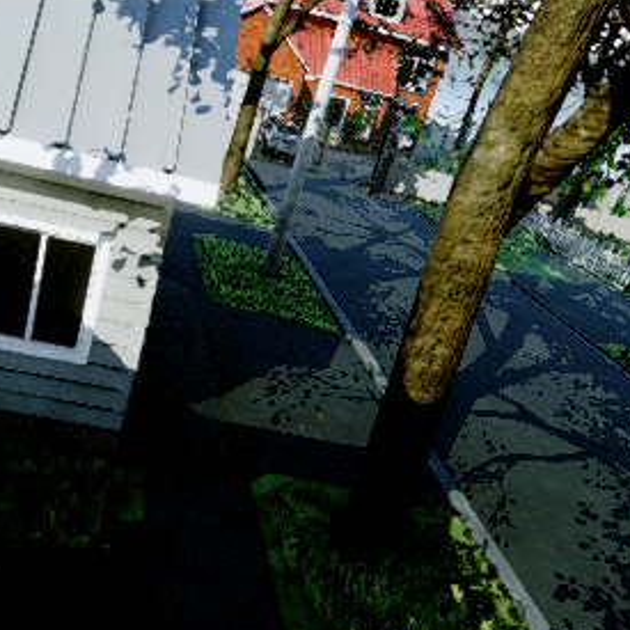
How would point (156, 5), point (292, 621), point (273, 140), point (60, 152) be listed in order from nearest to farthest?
point (60, 152)
point (292, 621)
point (156, 5)
point (273, 140)

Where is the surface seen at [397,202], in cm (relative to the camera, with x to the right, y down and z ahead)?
(301, -436, 3064)

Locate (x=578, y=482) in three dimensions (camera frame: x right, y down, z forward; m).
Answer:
(3.74, 2.50, 11.47)

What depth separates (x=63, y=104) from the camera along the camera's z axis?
20.0ft

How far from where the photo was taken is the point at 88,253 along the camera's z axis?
690 cm

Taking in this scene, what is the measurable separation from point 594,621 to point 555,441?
4.60 meters

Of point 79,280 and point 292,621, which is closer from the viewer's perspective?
point 292,621

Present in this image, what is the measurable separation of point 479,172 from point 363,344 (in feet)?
26.3

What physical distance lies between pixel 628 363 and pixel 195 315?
11.0 m

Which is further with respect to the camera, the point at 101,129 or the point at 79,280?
the point at 79,280

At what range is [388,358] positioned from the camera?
13.9 meters

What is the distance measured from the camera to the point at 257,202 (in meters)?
22.9

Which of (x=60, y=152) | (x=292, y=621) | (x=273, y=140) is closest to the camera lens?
(x=60, y=152)

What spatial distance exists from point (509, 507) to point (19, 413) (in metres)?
6.42

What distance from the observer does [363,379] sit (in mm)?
12530

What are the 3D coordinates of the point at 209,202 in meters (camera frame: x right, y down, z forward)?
(-0.96, -0.97, 6.45)

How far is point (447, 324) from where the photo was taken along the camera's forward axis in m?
6.78

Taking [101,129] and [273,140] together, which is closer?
[101,129]

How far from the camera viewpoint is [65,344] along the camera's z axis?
7.20 meters

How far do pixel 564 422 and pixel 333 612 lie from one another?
7967 millimetres

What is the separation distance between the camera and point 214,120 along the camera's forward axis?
6669mm

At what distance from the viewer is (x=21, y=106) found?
19.7 ft

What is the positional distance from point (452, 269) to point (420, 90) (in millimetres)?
41904
